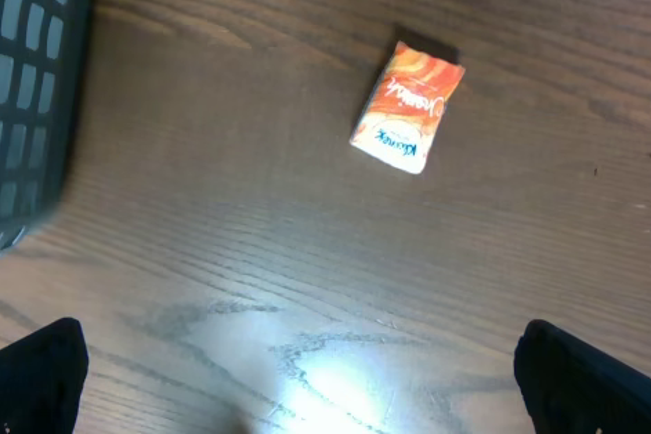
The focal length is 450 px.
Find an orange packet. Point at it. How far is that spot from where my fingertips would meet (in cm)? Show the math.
Where the fingertips would meet: pixel (295, 344), depth: about 9.5 cm
Orange packet: pixel (420, 79), depth: about 28.4 cm
Forward = object depth - fingertip depth = 28.4 - 9.5 = 18.9 cm
Right of the fingertips: about 7.8 cm
Down from the fingertips: about -10.1 cm
Straight-line distance = sqrt(forward^2 + right^2 + down^2) = sqrt(18.9^2 + 7.8^2 + (-10.1)^2) = 22.8 cm
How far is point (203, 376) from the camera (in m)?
0.338
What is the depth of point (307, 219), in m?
0.328
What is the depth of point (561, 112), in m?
0.309
